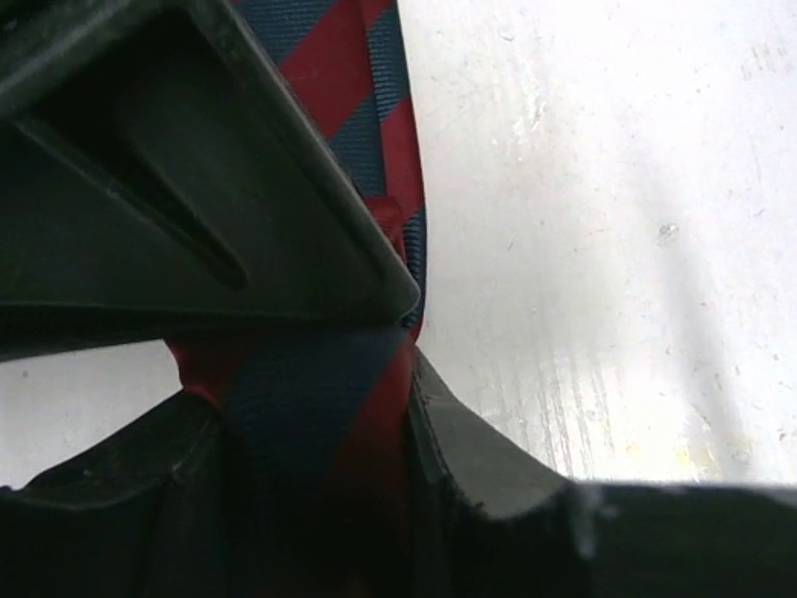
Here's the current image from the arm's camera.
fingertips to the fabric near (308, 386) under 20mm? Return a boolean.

false

